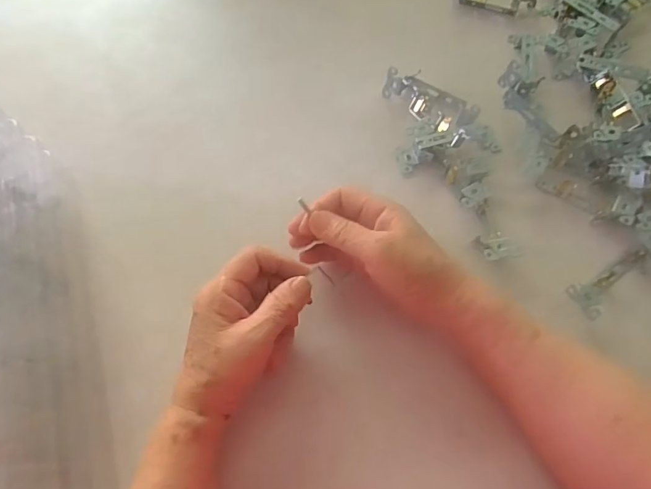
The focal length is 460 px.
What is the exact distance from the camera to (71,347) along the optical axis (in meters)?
0.383

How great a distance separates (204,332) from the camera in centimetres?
33.4

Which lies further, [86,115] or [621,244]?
[86,115]

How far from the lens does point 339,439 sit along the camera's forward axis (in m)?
0.364

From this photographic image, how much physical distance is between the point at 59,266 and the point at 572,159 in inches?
18.92

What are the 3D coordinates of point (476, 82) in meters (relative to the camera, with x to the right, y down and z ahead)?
(0.167, -0.179, 0.502)

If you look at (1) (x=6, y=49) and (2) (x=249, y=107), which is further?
(1) (x=6, y=49)

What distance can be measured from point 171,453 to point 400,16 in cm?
51.0

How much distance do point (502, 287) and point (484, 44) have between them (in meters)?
0.287

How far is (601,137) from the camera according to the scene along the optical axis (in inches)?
17.19

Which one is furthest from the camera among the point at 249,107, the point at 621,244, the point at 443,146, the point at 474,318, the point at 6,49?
the point at 6,49

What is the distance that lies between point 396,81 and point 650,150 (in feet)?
0.839

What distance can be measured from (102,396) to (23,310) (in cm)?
10.2

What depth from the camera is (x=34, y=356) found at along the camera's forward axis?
34.5 centimetres

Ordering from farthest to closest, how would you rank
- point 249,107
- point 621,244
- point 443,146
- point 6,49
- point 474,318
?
1. point 6,49
2. point 249,107
3. point 443,146
4. point 621,244
5. point 474,318

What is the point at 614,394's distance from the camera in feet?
0.997

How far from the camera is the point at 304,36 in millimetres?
551

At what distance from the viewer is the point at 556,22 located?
20.79 inches

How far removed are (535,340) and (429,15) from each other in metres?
0.409

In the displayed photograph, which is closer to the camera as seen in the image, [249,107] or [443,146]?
[443,146]

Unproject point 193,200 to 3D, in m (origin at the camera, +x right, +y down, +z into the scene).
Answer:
(-0.130, -0.044, 0.467)

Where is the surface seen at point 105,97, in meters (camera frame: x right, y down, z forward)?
(-0.249, -0.167, 0.535)

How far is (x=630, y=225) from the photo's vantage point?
15.80 inches
